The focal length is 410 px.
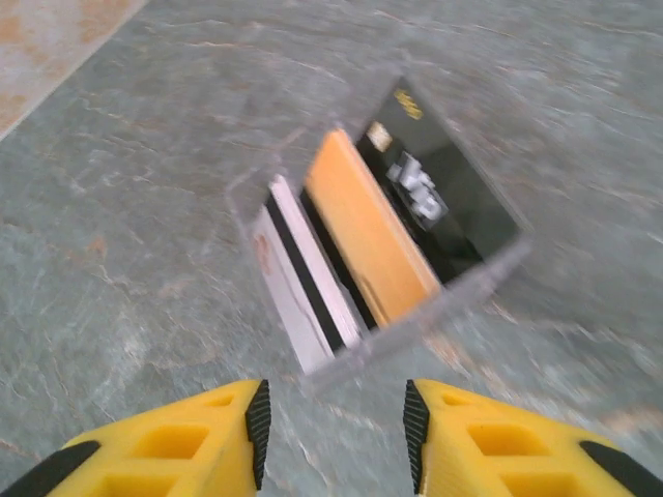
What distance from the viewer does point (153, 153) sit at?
0.957 ft

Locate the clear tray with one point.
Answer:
(497, 264)

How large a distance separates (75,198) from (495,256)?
30.0 cm

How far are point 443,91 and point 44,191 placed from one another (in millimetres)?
305

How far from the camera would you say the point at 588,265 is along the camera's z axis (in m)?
0.188

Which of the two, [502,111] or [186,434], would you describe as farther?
[502,111]

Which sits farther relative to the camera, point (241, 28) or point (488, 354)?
point (241, 28)

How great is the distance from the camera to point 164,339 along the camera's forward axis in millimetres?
240

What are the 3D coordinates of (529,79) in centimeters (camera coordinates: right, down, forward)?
(10.9, -9.4, 22.6)

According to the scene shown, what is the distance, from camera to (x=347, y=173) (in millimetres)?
175

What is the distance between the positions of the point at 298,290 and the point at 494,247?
8.9 cm

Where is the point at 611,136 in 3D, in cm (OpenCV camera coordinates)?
(14.0, -5.5, 20.4)

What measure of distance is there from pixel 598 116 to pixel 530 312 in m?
0.110

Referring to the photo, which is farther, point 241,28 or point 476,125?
point 241,28

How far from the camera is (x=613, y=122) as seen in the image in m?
0.205

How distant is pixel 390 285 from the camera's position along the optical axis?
16.0 centimetres

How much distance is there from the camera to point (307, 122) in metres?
0.261

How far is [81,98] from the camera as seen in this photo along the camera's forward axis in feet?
1.105
